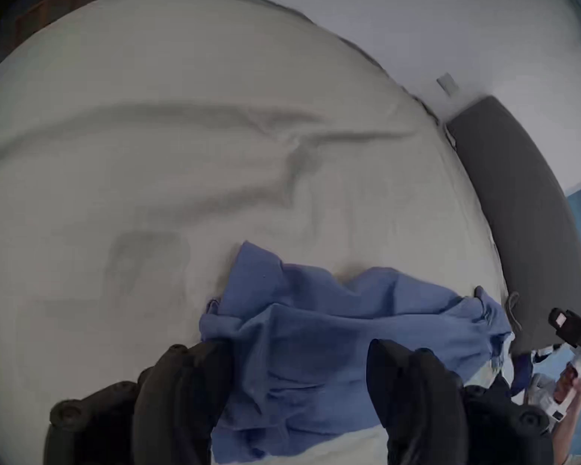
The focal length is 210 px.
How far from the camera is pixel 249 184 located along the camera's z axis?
6.24 inches

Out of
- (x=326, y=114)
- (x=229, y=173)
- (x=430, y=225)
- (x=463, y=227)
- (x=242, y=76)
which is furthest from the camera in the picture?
(x=463, y=227)

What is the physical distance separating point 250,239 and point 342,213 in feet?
0.324

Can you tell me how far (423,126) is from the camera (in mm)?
655

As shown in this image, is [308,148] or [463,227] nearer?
[308,148]

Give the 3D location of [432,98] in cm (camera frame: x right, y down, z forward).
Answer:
(90.5, -90.3, 100.4)

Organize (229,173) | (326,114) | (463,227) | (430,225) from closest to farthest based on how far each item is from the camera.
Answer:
(229,173) → (326,114) → (430,225) → (463,227)

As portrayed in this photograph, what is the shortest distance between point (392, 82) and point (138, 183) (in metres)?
1.200

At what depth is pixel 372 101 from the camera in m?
0.419

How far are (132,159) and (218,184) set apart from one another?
68 mm

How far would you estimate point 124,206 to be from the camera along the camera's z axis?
10.7 cm

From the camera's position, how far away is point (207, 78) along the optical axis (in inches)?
7.30

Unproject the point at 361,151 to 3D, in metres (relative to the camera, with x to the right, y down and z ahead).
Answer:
(0.098, -0.115, 0.272)

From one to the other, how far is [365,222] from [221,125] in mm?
169

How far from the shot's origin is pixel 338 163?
231mm

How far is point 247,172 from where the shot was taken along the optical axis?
0.162 meters

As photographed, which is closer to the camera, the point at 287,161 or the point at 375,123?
the point at 287,161

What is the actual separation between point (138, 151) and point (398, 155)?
1.285 ft

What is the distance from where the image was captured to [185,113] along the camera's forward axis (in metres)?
0.154

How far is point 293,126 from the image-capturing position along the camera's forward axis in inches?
8.46

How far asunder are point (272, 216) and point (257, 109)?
0.127 metres

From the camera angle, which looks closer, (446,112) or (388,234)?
(388,234)

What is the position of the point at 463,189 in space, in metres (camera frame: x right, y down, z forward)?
(0.666, -0.182, 0.633)
